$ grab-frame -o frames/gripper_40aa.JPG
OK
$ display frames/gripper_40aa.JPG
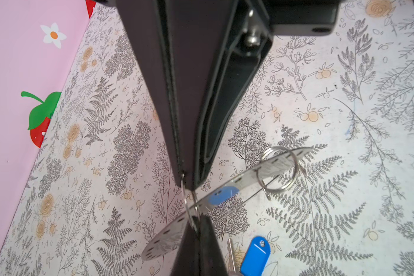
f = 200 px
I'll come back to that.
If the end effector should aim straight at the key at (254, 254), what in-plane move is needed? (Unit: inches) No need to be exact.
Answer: Needs 3 inches right and 6 inches down to point at the key at (254, 254).
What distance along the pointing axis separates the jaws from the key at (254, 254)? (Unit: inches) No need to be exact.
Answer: 3 inches.
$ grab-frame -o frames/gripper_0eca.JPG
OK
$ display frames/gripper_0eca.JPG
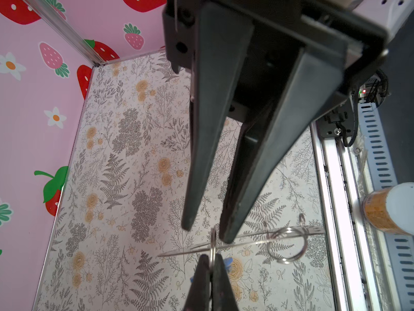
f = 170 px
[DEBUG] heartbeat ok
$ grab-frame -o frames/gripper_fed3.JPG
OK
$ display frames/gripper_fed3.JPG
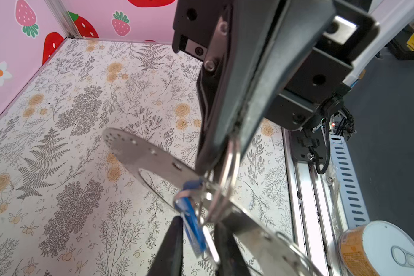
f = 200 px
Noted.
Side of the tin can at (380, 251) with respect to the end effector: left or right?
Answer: Right!
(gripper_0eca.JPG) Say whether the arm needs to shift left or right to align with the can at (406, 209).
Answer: Confirmed: right.
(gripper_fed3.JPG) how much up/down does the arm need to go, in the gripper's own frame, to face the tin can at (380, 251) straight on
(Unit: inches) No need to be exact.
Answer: The tin can at (380, 251) is 8 inches down.
